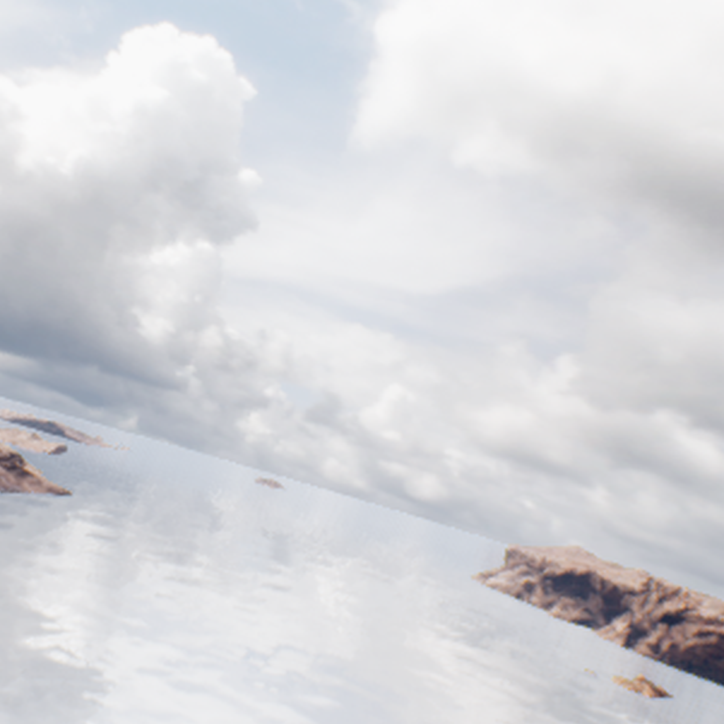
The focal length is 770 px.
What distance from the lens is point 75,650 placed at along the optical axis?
64.8 m

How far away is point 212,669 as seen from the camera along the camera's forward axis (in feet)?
239

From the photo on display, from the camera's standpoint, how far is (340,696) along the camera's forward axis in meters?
78.5

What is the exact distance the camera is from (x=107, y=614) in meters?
78.3

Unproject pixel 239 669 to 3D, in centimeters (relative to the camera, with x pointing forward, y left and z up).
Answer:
(7553, 1277, -2900)

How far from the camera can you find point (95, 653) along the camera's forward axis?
65932 millimetres

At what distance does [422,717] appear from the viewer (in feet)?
265

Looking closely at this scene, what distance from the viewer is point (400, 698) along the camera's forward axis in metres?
84.9

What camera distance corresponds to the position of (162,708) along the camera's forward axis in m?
59.4

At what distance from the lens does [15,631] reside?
64.2 meters
